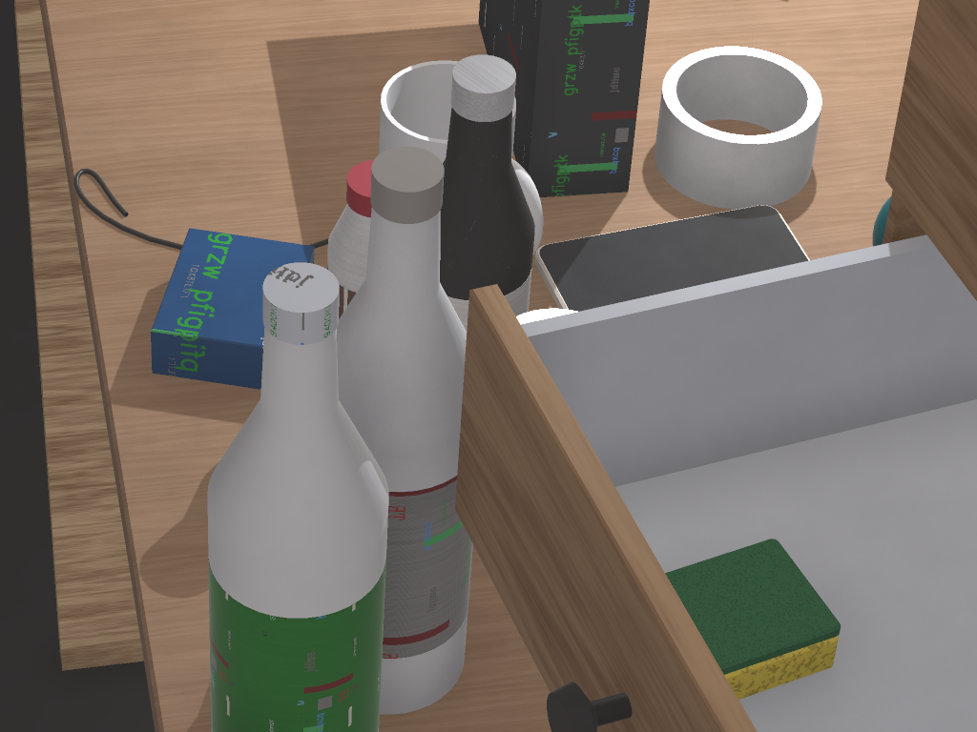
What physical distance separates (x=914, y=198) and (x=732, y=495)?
163mm

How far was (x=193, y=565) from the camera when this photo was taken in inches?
56.18

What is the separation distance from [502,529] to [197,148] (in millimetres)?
538

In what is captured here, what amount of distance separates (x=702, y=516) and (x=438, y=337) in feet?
0.468

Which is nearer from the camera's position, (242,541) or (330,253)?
(242,541)

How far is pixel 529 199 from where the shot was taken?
153.3cm

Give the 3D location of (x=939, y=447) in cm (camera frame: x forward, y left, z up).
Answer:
(130.2, -20.4, -3.7)

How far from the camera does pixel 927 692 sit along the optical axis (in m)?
1.194

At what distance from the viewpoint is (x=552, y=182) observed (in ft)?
5.397

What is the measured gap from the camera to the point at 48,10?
5.771 ft

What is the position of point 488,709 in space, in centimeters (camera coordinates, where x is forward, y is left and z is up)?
(136.9, 0.0, -16.3)

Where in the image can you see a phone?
[666, 256]

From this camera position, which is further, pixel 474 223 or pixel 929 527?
pixel 474 223

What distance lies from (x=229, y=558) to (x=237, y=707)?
0.302ft

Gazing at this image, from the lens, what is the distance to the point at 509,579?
1.205 m

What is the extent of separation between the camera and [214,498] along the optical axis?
1195 mm

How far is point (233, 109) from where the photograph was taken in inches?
66.81

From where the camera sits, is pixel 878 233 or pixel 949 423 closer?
pixel 949 423
